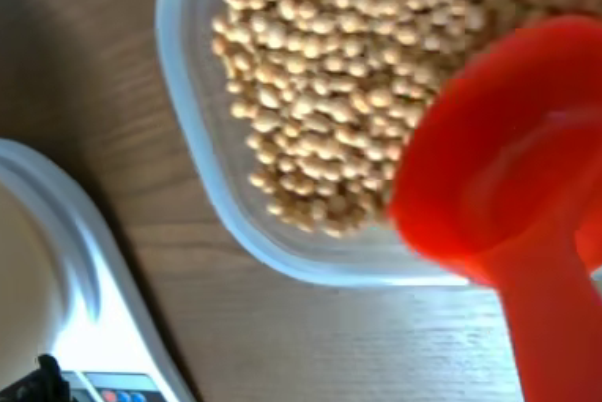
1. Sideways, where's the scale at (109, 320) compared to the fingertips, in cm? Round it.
Something like 12 cm to the left.
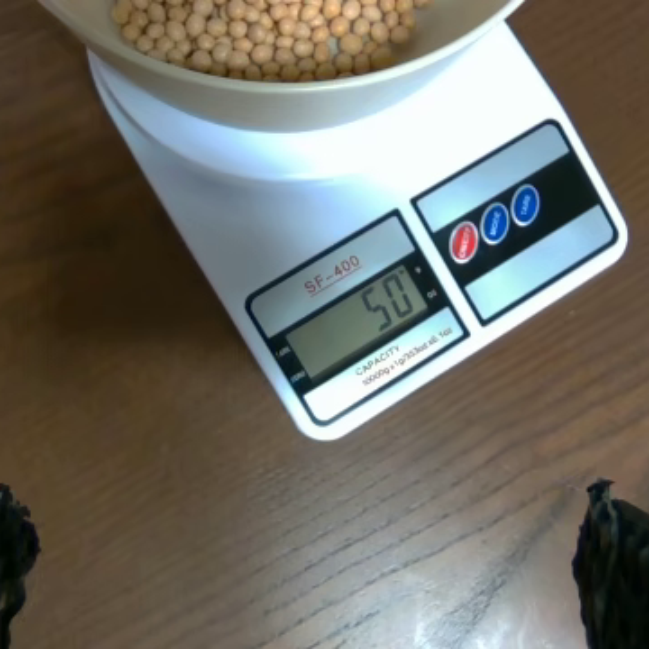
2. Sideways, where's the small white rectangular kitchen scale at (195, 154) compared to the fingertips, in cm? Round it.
Something like 4 cm to the left.
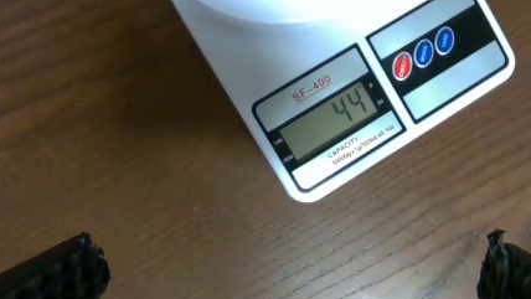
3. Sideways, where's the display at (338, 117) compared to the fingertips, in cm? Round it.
Something like 2 cm to the right.
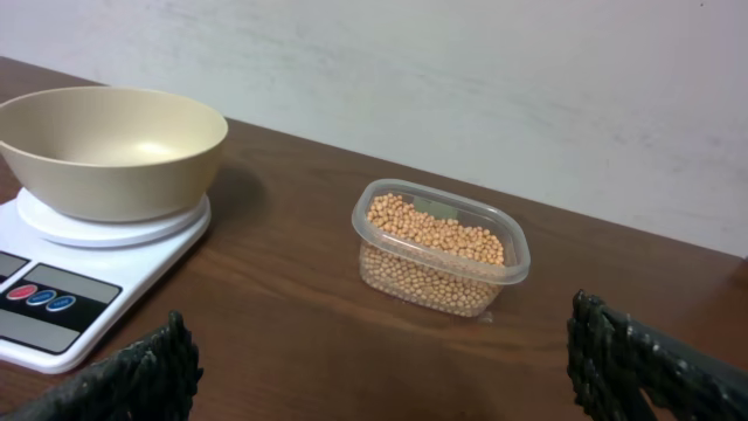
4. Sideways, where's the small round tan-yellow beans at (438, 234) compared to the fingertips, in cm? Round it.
Something like 7 cm to the right.
